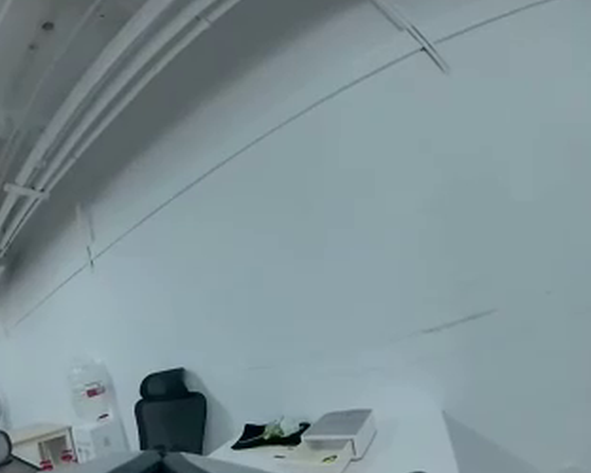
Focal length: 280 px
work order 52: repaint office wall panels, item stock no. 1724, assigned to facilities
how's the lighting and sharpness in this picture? dim and a bit blurry
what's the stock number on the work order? 1724
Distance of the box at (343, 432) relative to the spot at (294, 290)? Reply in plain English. The estimated distance from the box at (343, 432) to the spot at (294, 290) is 0.63 m.
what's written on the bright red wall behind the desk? the wall isn't red, it's a plain pale blue-grey
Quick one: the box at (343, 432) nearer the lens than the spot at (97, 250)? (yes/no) Yes
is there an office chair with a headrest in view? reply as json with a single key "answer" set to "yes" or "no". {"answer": "yes"}
